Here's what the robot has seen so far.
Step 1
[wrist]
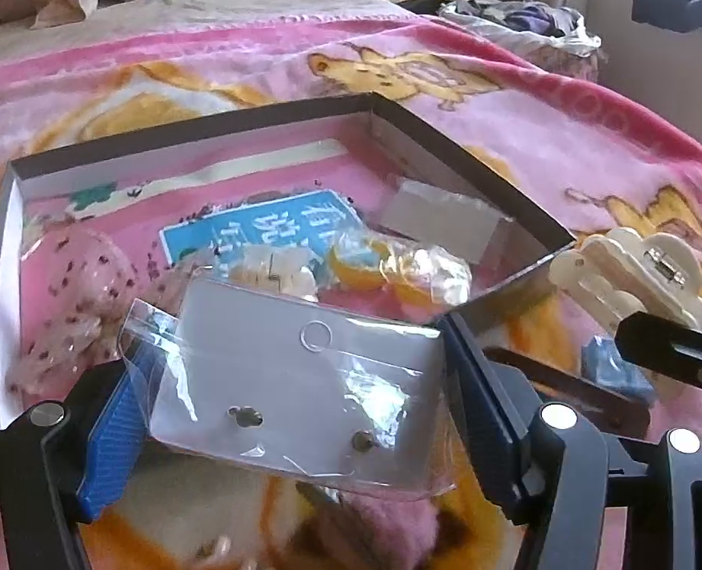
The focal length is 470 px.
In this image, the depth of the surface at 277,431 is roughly 9.7 cm.
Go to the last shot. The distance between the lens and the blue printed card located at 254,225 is 28.3 cm.
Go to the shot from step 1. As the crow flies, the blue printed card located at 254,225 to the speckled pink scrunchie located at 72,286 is 12.2 cm.
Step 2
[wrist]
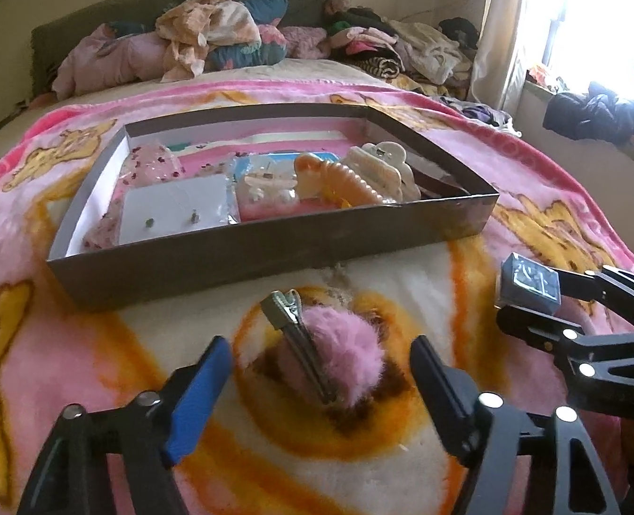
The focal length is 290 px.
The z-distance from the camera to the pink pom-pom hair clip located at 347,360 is 9.2 cm.
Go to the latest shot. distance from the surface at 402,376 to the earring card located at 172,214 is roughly 14.1 cm
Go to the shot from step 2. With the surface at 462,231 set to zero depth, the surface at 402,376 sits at -7.8 cm.
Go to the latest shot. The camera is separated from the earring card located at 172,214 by 14.0 cm.
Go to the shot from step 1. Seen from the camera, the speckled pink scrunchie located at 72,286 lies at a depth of 19.1 cm.
